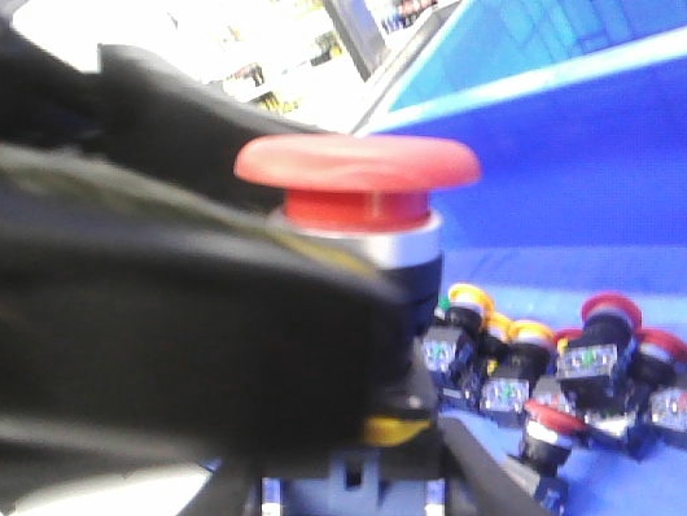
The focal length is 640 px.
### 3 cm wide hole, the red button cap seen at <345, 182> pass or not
yes

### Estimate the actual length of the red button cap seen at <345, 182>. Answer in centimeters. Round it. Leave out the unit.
3

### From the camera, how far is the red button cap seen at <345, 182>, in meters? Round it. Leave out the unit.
0.09

